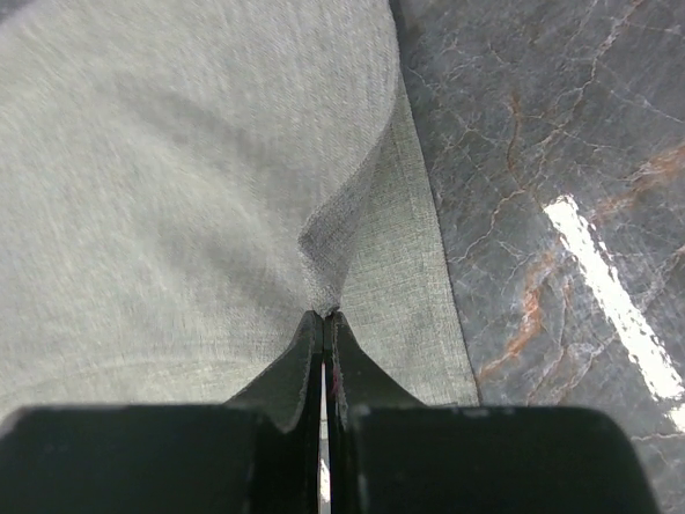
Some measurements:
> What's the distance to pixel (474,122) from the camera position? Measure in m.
Somewhere near 0.19 m.
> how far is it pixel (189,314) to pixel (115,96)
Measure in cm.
Close to 12 cm.
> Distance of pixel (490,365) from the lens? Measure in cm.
21 cm.
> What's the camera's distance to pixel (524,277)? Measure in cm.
I'd say 20 cm.
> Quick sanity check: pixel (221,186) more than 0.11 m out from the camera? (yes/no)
yes
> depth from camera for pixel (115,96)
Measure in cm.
24 cm or so.
